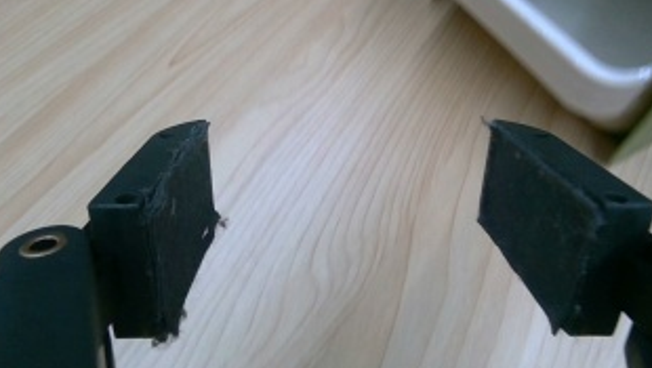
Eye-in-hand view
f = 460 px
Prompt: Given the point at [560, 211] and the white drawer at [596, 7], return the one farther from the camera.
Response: the white drawer at [596, 7]

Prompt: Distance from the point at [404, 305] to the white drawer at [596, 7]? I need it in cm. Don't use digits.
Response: twenty centimetres

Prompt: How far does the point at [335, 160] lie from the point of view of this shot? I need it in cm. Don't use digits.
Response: twenty-two centimetres

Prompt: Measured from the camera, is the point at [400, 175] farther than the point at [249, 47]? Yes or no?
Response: no

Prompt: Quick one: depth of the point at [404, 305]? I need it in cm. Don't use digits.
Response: nineteen centimetres

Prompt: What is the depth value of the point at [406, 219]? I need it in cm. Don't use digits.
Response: twenty centimetres

